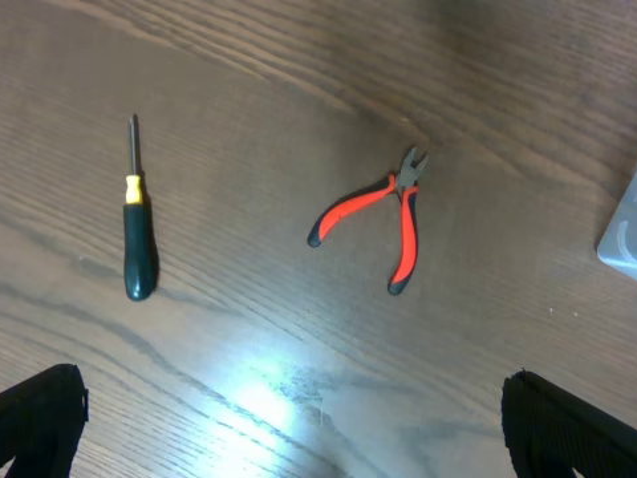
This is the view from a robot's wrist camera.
### From the camera's point of view, is the spot at pixel 583,98 more than 600 millimetres away? Format: JSON
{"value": false}

### Please report the distance between the lens and the spot at pixel 143,32. (in mm) Format: JSON
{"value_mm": 353}

### Distance of the spot at pixel 295,63 from the lens (mm)? Format: JSON
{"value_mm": 345}

### Give me the range from the camera to the spot at pixel 197,364. (in mm) Format: JSON
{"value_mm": 341}

